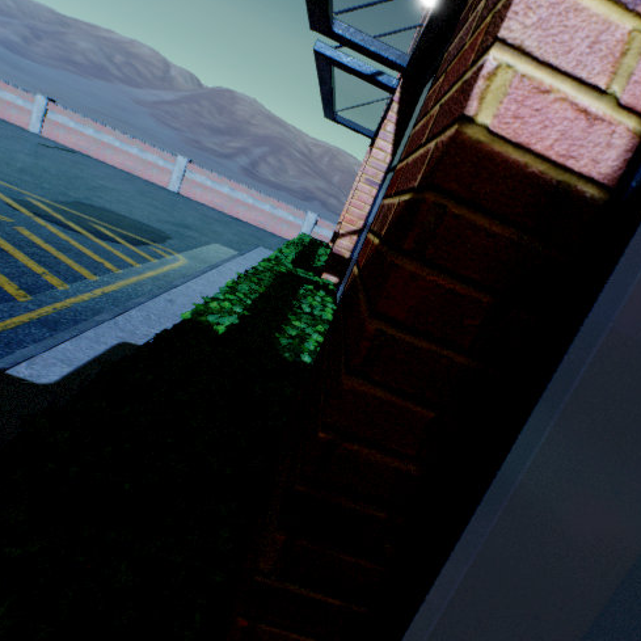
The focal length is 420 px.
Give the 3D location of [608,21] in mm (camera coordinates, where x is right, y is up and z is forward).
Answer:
(419, 434, 571)

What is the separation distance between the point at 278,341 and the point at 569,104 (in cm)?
235

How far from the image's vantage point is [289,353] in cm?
277

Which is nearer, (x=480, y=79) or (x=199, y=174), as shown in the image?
(x=480, y=79)

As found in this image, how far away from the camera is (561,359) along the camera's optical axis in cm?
65

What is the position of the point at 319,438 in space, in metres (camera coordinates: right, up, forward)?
(0.00, -0.21, 0.77)

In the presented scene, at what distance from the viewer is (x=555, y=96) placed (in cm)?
60

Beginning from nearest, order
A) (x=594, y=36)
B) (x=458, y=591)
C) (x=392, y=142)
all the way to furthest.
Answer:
1. (x=594, y=36)
2. (x=458, y=591)
3. (x=392, y=142)

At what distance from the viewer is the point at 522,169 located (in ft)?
2.07

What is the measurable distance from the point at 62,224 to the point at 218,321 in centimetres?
655

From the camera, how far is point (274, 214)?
1904cm

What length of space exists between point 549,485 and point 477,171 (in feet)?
1.96

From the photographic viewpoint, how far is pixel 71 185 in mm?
11342

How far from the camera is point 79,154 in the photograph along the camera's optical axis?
1793 cm

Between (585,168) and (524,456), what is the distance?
49 cm

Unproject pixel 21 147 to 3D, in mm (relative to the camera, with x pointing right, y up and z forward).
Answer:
(-9232, 5415, 13791)

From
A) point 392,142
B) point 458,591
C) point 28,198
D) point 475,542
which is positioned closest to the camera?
point 475,542

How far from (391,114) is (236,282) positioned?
3.13 metres

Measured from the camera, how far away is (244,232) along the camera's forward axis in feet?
51.8

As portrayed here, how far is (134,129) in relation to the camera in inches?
3114

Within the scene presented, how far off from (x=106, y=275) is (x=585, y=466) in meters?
6.65

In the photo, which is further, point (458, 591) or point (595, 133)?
point (458, 591)

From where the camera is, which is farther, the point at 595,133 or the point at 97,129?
the point at 97,129
